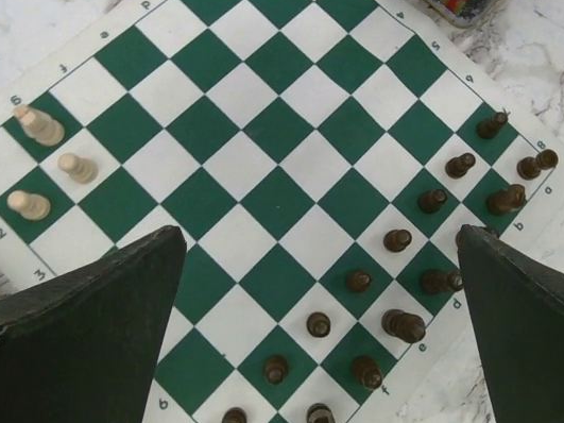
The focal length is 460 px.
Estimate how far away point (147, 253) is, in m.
0.119
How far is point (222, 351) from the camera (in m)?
0.287
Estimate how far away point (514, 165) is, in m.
0.345
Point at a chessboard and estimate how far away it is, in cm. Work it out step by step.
Location: (263, 113)
Endpoints: (103, 18), (431, 366)
Size in the image = √((431 - 103)² + (366 - 18)²) = 478 px
Physical size ≈ 33.3 cm
Distance = focal length × physical size / size in the image = 460 × 33.3 / 478 = 32.0 cm
